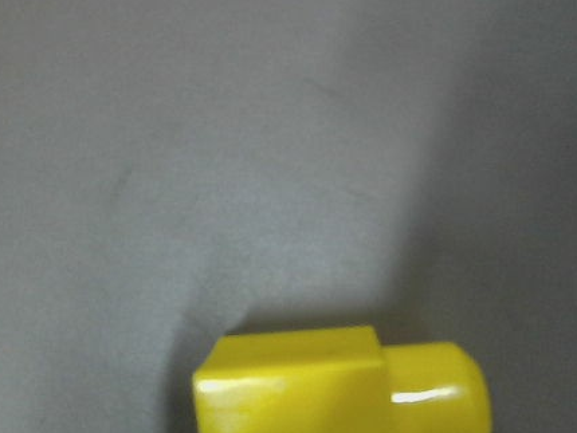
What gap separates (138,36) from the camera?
15.0cm

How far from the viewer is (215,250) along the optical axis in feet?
0.497

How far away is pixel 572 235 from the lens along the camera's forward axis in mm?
141

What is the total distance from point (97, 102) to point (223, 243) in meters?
0.045

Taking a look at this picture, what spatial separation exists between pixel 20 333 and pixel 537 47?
0.466ft

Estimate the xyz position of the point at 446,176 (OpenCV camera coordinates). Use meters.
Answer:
(0.036, -0.009, 0.143)

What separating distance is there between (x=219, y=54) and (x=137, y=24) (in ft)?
0.068

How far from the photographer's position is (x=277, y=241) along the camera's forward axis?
0.149m

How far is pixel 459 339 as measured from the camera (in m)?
0.145

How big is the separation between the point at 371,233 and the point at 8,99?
0.308 ft

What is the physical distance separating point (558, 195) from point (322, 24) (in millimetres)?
67

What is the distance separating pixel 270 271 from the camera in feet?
0.492

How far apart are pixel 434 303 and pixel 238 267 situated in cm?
4.8

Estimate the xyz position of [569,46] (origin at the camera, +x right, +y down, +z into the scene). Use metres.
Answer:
(0.062, -0.038, 0.138)

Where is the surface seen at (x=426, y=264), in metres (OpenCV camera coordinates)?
(0.032, 0.011, 0.145)

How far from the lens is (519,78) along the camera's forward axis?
14.0 cm

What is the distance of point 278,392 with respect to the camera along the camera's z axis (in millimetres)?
115

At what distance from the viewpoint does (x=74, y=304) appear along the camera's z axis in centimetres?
15.7
